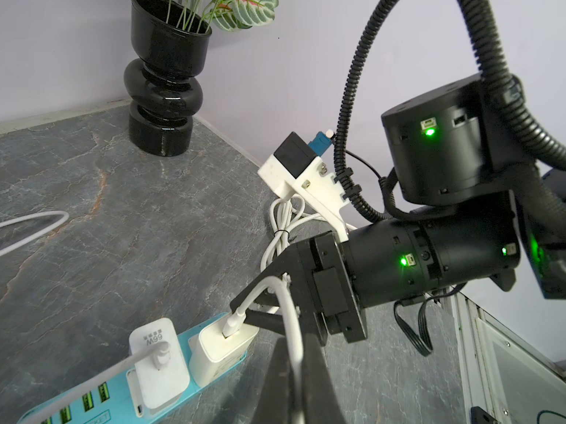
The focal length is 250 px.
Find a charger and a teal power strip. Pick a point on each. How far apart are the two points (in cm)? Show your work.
Charger: at (217, 351), depth ≈ 17.8 cm
Teal power strip: at (104, 412), depth ≈ 17.7 cm
Gap across the image ≈ 9.1 cm
Depth gap = 17.8 - 17.7 = 0.1 cm
Distance = sqrt(gap across the image^2 + depth gap^2) = sqrt(9.1^2 + 0.1^2) = 9.1 cm
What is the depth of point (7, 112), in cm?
33.4
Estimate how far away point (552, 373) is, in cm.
49.8
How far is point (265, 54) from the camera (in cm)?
45.8
